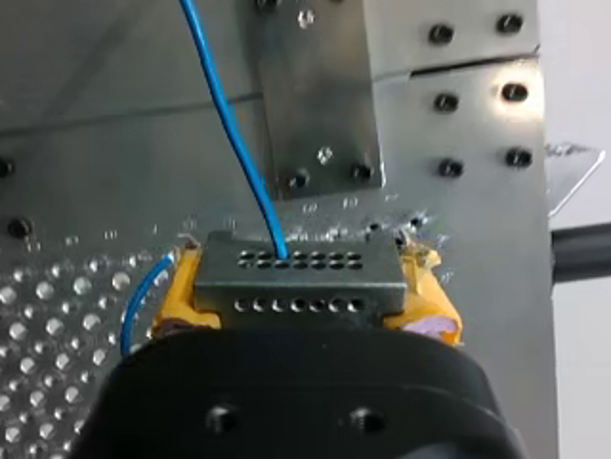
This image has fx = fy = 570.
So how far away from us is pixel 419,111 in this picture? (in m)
0.288 meters.
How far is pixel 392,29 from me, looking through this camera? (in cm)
28.1 centimeters.
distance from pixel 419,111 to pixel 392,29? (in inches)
1.6 inches.
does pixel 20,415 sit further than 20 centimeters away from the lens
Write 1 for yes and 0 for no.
1
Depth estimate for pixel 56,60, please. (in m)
0.276 meters.
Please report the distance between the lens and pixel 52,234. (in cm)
29.1 centimeters.
